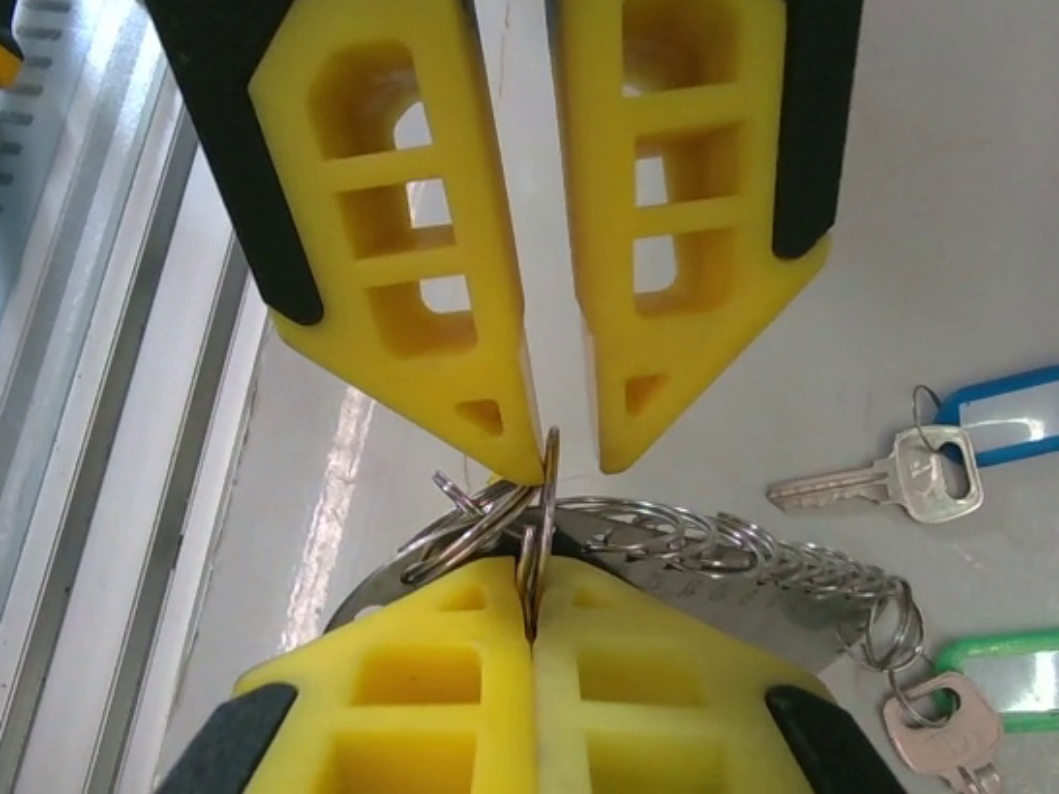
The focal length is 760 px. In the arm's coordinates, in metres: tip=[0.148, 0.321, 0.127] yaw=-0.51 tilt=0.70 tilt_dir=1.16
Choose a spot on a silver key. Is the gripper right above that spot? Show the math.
Silver key: pixel (908, 479)
Going straight down, the gripper lands at: (564, 548)
Error right in the picture ≈ 0.090 m
Error up in the picture ≈ 0.019 m
Picture right, in the arm's axes = (cos(yaw), sin(yaw)) = (cos(-0.51), sin(-0.51)) = (0.873, -0.488)
Picture up, in the arm's axes = (-sin(yaw), cos(yaw)) = (0.488, 0.873)
Move = error right * picture right + error up * picture up = 0.090 * (0.873, -0.488) + 0.019 * (0.488, 0.873) = (0.088, -0.027) m
Target = tip + move = (0.148, 0.321) + (0.088, -0.027) = (0.236, 0.294) m
Distance to move = sqrt(0.088^2 + (-0.027)^2) = 0.092 m
Lined up (within 0.02 m)? 0.092 >= 0.02, so no
